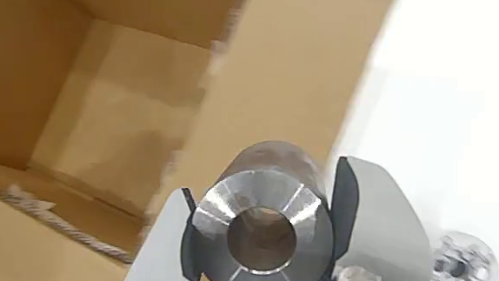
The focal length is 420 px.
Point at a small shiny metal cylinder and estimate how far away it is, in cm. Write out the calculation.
Location: (265, 226)
Edges: (197, 239), (327, 209)
Span in the image = sqrt((327 - 197)^2 + (239 - 209)^2) = 133 px
True span ≈ 3.4 cm
Distance from the camera = focal length * true span / span in the image = 420 * 3.4 / 133 = 10.7 cm
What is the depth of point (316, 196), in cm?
10.2
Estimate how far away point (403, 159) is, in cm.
42.2
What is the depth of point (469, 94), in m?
0.420
